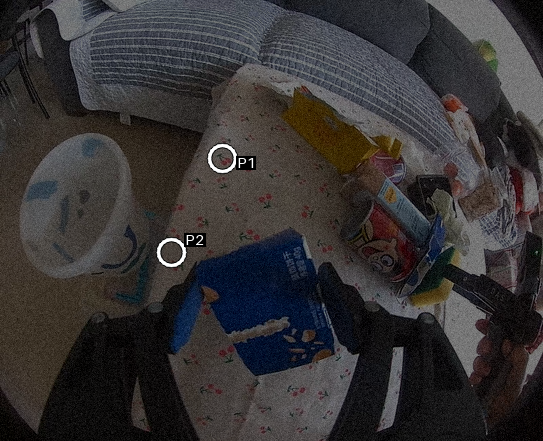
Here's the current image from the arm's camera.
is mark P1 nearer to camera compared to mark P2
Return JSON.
{"result": false}
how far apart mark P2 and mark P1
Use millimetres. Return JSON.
{"result_mm": 125}
